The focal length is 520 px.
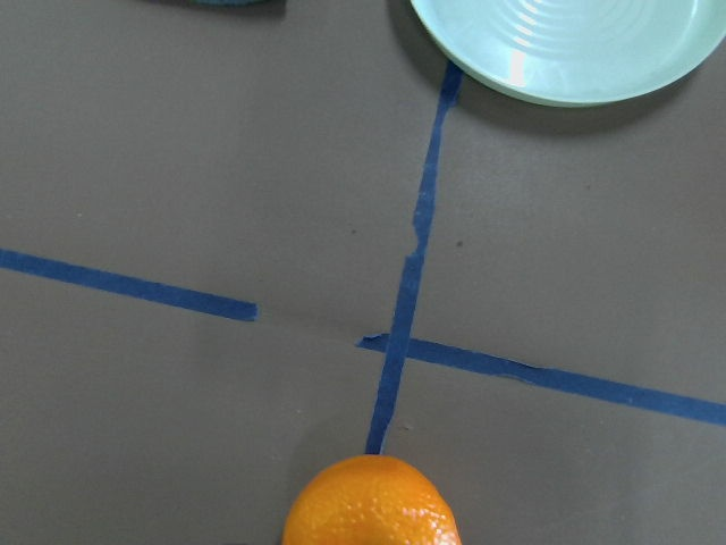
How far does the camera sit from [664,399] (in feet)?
0.824

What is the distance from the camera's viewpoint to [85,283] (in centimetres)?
26.9

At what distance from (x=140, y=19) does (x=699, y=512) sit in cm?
38.6

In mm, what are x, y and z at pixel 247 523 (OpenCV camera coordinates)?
(-54, 118, 245)

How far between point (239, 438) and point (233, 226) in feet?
0.349

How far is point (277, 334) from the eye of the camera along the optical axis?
0.262 m

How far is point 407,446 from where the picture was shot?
0.817ft

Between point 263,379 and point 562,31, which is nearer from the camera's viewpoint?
point 263,379

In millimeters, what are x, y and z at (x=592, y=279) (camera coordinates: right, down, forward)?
(115, 5, 263)

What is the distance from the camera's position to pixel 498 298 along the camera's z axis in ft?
0.862

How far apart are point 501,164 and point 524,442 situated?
140mm

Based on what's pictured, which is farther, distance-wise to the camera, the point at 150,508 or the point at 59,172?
the point at 59,172

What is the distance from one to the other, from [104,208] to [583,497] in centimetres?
27.8

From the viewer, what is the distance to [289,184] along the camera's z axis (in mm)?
277

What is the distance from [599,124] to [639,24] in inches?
2.46

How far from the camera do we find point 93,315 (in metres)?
0.266

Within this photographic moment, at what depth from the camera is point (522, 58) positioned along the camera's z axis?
11.12 inches

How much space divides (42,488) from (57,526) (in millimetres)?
19

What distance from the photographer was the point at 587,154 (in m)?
0.277

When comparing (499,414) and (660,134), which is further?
(660,134)

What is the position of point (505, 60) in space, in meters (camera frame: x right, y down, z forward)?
(0.076, -0.113, 0.282)
